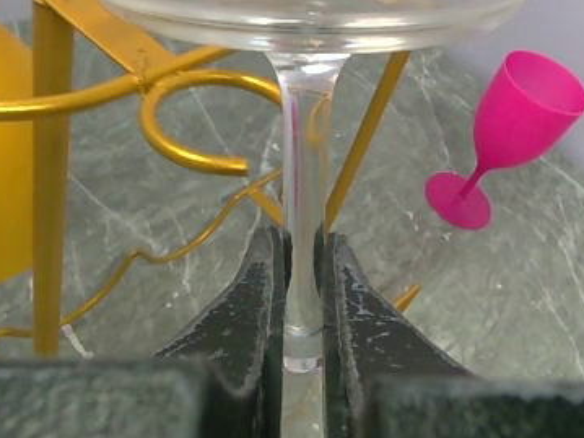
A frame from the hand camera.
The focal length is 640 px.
Query: depth of the spot at column 475, row 129
Result: roughly 57.8 centimeters
Query: Between the spot at column 573, row 293 and the spot at column 243, row 287, which is further from where the shot was taken?
Result: the spot at column 573, row 293
Query: what depth is the spot at column 241, row 209 at
Result: roughly 56.5 centimeters
Query: So how far away from us is the spot at column 313, row 106 in this picture?
Result: roughly 11.2 centimeters
